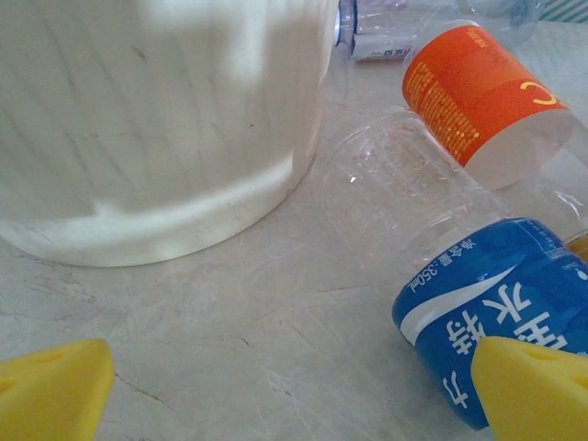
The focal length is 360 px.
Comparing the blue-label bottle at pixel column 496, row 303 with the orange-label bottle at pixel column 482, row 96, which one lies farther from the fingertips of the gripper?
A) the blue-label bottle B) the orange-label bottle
B) the orange-label bottle
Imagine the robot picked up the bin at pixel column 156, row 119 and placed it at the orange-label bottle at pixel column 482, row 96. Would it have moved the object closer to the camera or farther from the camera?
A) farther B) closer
A) farther
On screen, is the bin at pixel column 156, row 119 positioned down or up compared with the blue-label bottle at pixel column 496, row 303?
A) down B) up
B) up
